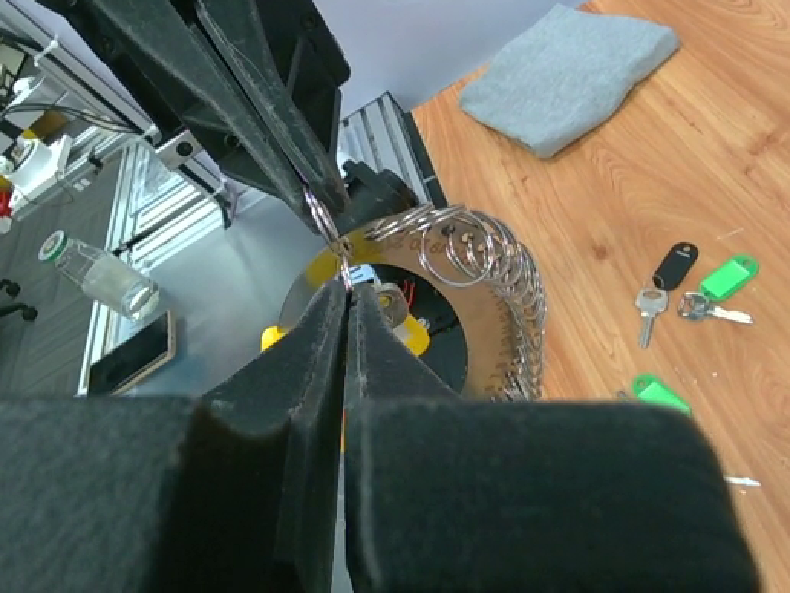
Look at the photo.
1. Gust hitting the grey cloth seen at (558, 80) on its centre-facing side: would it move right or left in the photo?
Right.
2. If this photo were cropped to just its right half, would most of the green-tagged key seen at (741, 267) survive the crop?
Yes.
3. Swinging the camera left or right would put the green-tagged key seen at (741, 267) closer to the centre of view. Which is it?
Right.
